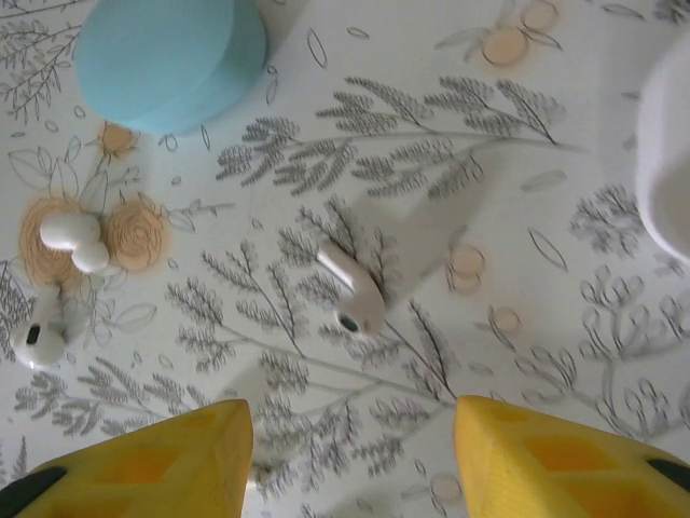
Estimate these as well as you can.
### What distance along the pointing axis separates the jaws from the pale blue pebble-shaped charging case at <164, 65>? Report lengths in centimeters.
6.3

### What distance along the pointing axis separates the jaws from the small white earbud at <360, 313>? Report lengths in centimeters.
4.0

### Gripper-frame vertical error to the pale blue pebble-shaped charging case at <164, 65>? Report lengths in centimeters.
up 7.1

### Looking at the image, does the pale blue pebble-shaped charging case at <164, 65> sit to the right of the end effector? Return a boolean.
False

